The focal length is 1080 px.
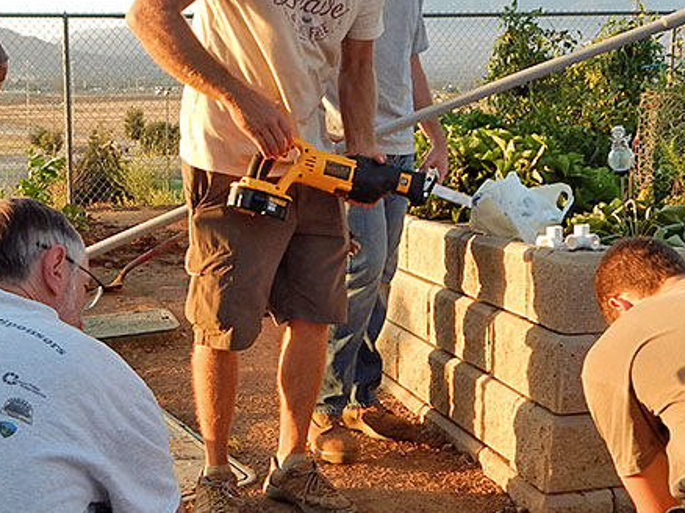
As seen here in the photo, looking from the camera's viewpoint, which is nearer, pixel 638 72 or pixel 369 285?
pixel 369 285

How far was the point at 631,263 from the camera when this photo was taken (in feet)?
8.89

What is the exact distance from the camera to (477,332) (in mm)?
3945

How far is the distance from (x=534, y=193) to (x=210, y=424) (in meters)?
1.47

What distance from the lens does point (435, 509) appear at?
11.8 feet

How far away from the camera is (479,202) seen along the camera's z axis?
4.02 m

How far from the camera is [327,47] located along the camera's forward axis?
3337 millimetres

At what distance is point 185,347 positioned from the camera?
5530 mm

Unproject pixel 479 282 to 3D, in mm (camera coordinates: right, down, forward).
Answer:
(501, 95, 3958)

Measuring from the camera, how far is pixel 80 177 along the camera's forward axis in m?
10.4

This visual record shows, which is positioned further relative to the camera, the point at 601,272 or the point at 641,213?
the point at 641,213

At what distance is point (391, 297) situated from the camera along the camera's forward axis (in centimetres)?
479

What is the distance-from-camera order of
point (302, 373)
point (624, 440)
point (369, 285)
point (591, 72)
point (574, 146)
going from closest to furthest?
point (624, 440)
point (302, 373)
point (369, 285)
point (574, 146)
point (591, 72)

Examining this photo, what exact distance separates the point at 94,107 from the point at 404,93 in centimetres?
731

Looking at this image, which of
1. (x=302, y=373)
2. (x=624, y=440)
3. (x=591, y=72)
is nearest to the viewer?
(x=624, y=440)

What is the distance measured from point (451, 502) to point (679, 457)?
145cm

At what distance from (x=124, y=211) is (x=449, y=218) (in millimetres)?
5675

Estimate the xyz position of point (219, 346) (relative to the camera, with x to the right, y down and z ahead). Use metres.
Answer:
(-0.37, 0.27, 3.27)

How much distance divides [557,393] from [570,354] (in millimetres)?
134

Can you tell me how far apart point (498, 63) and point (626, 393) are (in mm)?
5054

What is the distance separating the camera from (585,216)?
413 centimetres

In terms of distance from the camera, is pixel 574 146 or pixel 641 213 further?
pixel 574 146

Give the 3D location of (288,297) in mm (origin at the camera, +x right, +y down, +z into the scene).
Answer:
(-171, 132, 3418)
